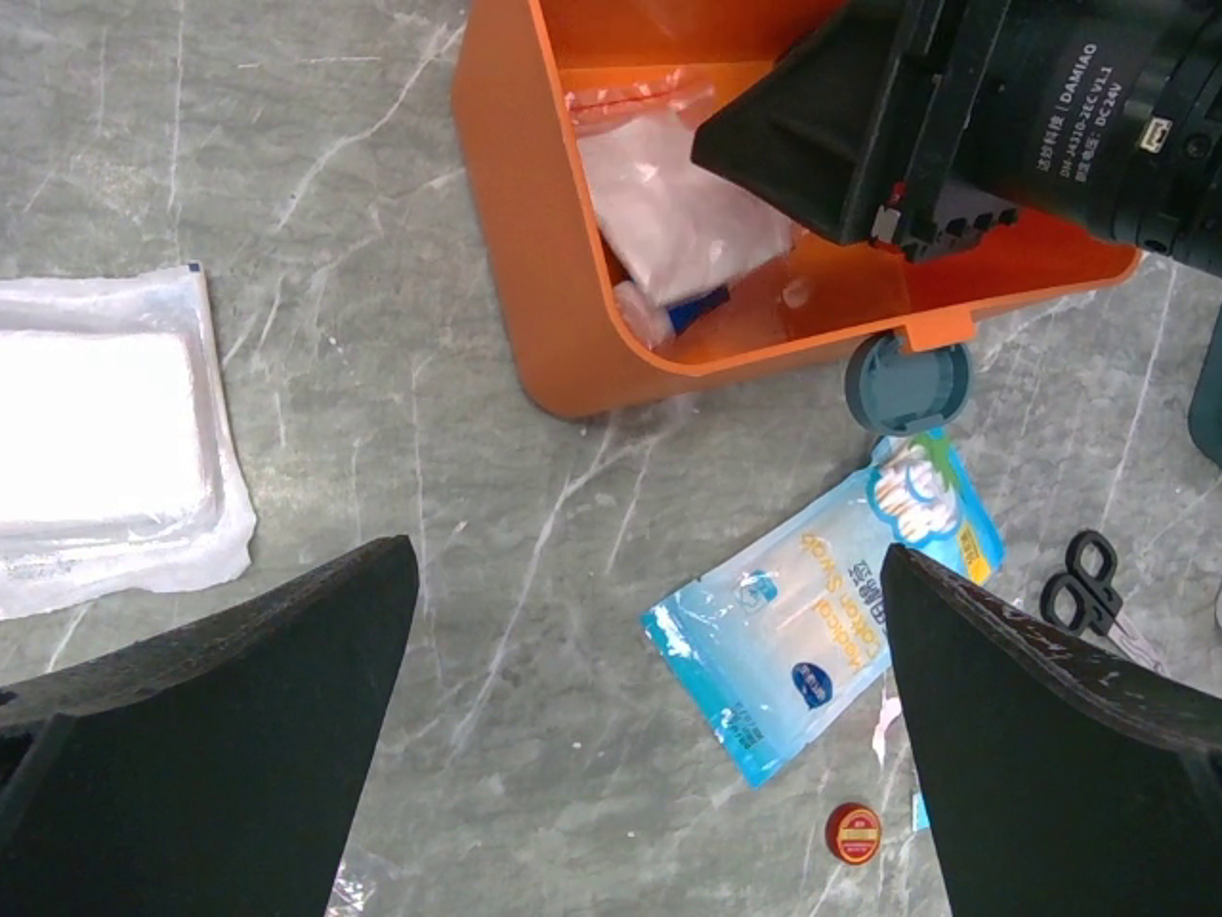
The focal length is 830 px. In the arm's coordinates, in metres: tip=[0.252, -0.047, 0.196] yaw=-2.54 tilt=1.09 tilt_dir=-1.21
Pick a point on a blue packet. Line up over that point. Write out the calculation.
Blue packet: at (768, 629)
Spot straight below the gripper: (464, 571)
Offset right in the image ≈ 0.128 m
Offset up in the image ≈ -0.024 m
Image right, in the arm's axes = (cos(yaw), sin(yaw)) = (cos(-2.54), sin(-2.54)) = (-0.824, -0.566)
Image up, in the arm's axes = (-sin(yaw), cos(yaw)) = (0.566, -0.824)
Move = offset right × image right + offset up × image up = 0.128 × (-0.824, -0.566) + (-0.024) × (0.566, -0.824) = (-0.119, -0.053) m
Goal = tip + move = (0.252, -0.047) + (-0.119, -0.053) = (0.133, -0.100) m
Length of the move = √((-0.119)² + (-0.053)²) = 0.130 m
Already lined up (within 0.02 m)? 0.130 ≥ 0.02, so no
